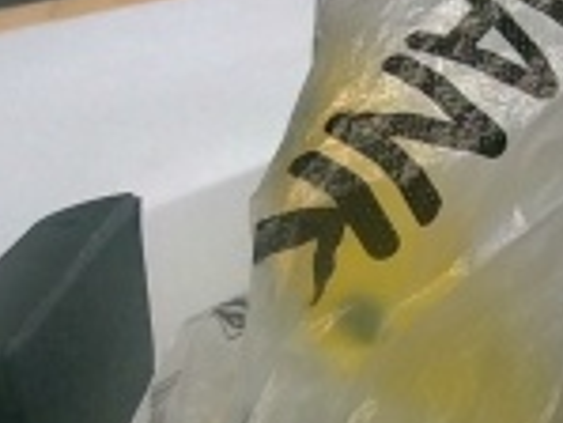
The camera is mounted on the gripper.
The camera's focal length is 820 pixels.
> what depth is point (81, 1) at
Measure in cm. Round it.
46 centimetres
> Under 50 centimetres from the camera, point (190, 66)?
yes
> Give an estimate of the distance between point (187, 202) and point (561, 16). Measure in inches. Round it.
8 inches
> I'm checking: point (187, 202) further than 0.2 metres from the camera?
yes
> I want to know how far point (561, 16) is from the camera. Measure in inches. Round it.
6 inches
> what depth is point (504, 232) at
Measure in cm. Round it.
13 centimetres
